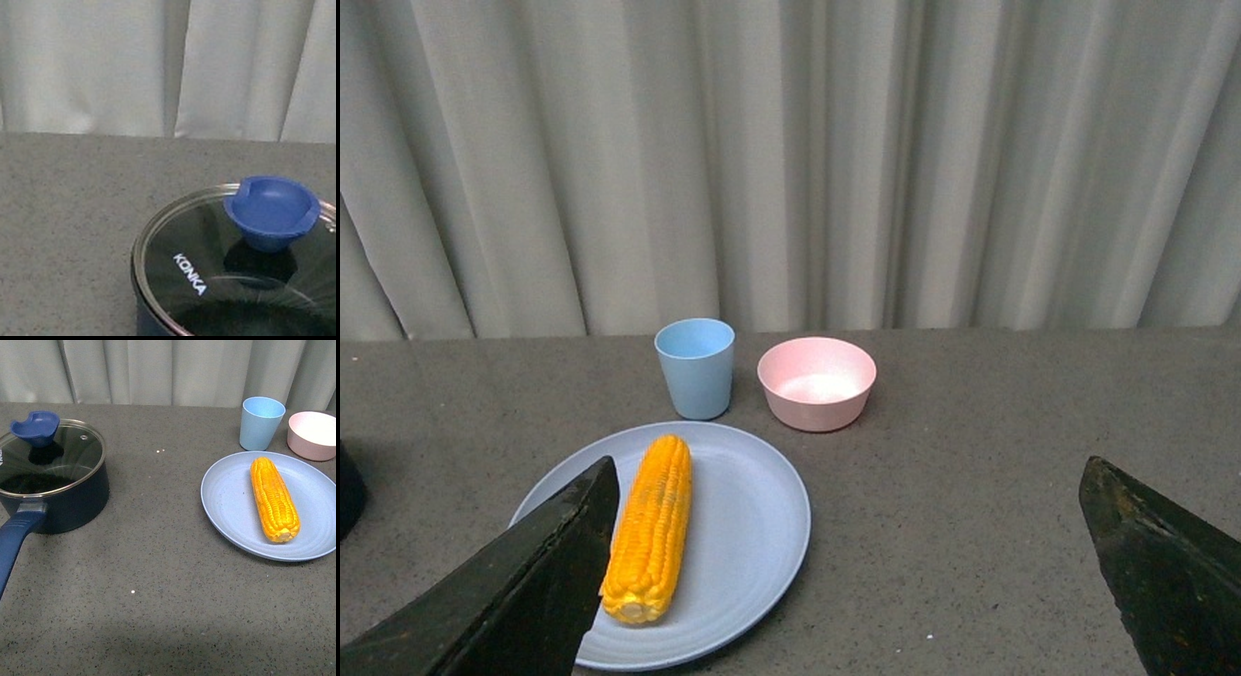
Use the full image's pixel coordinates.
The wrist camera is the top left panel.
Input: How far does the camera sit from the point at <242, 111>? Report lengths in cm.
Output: about 69.8 cm
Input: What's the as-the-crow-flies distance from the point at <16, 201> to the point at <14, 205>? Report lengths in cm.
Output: about 0.8 cm
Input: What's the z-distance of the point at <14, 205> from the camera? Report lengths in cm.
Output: about 58.2 cm
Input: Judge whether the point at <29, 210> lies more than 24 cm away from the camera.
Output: yep
